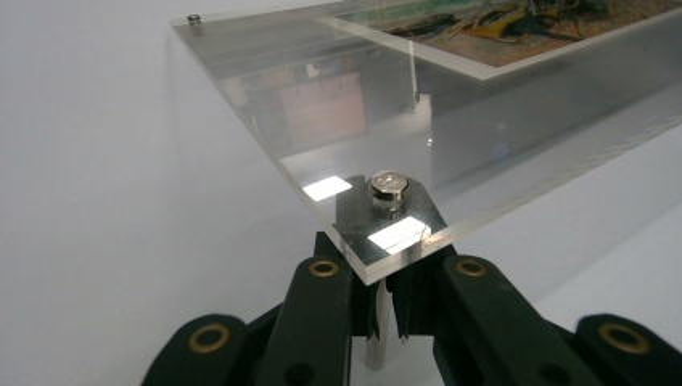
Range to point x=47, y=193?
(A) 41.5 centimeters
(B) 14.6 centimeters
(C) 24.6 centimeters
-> (B) 14.6 centimeters
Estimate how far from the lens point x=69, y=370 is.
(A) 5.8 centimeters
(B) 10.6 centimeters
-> (B) 10.6 centimeters
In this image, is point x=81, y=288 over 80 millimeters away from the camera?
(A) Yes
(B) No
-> (A) Yes
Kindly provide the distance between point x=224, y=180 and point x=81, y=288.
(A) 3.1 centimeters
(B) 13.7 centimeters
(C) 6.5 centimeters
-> (C) 6.5 centimeters
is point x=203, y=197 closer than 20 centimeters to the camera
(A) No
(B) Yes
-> (B) Yes
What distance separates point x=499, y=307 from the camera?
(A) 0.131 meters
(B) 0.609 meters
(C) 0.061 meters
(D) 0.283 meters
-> (C) 0.061 meters
